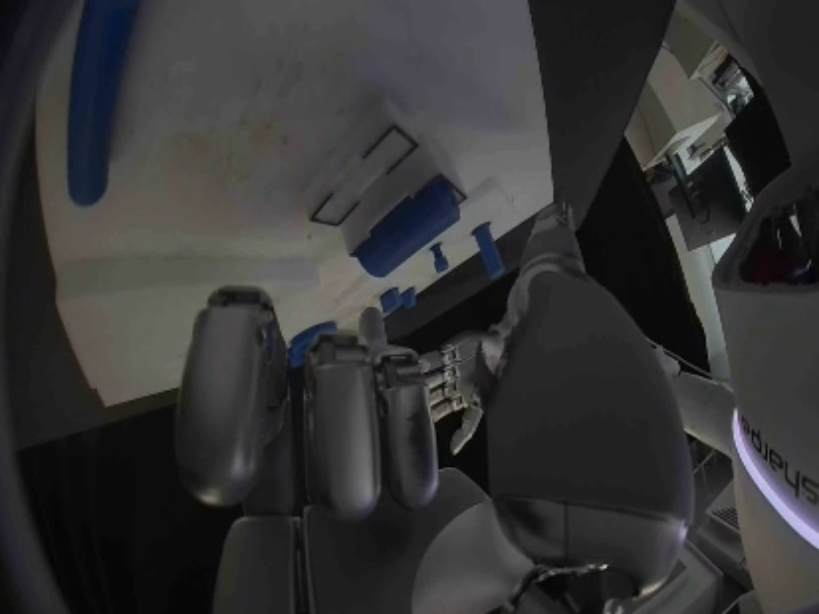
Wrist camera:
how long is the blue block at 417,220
Approx. 6.0 centimeters.
